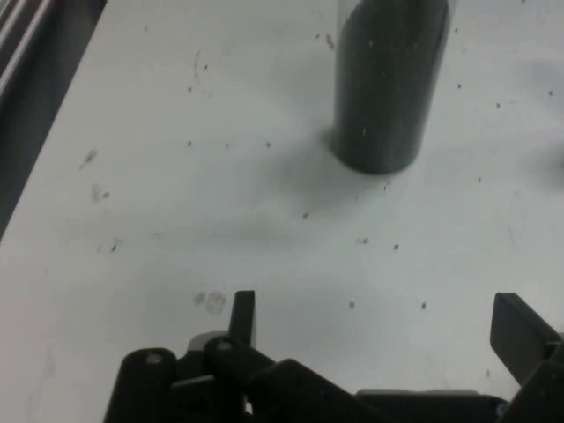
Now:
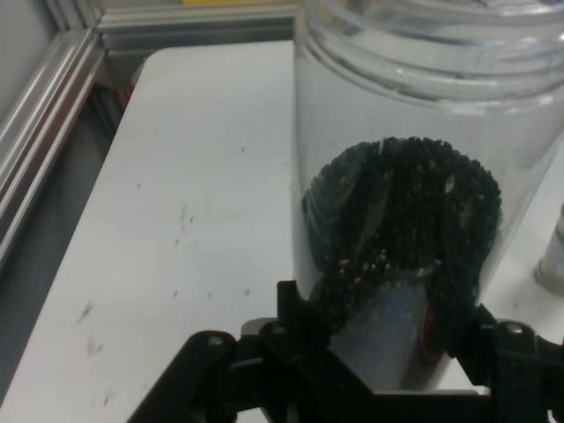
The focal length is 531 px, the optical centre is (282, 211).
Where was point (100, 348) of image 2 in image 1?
[106, 194]
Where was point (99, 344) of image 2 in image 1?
[104, 190]
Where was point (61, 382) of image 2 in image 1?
[65, 225]
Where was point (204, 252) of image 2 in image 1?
[219, 102]
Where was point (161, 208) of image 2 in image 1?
[171, 55]
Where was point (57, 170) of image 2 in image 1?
[48, 33]
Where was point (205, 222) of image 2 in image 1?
[221, 71]
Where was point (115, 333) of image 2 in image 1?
[124, 179]
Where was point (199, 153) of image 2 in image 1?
out of view
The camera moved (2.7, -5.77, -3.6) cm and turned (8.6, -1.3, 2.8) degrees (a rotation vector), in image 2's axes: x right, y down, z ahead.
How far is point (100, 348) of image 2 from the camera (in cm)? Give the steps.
In image 1: (106, 194)
Lens distortion: small
With the camera's turn undone = (106, 194) rotated by (-8.6, 1.3, -2.8) degrees = (119, 282)
Shift in y = 282 - 348 = -66 px
Pixels from centre = 282 - 211 = 71 px
Depth = (focal length * move down - pixels from centre * move ahead) / shift = (531 * (-5.77) - 71 * (-3.6)) / (-66) = (-3063.87 - (-255.6)) / (-66) = -2808.27 / (-66) = 42.5 cm
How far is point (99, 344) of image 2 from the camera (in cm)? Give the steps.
In image 1: (104, 190)
Lens distortion: small
With the camera's turn undone = (104, 190) rotated by (-8.6, 1.3, -2.8) degrees = (117, 278)
Shift in y = 278 - 344 = -66 px
Pixels from centre = 278 - 211 = 67 px
Depth = (focal length * move down - pixels from centre * move ahead) / shift = (531 * (-5.77) - 67 * (-3.6)) / (-66) = (-3063.87 - (-241.2)) / (-66) = -2822.67 / (-66) = 42.8 cm
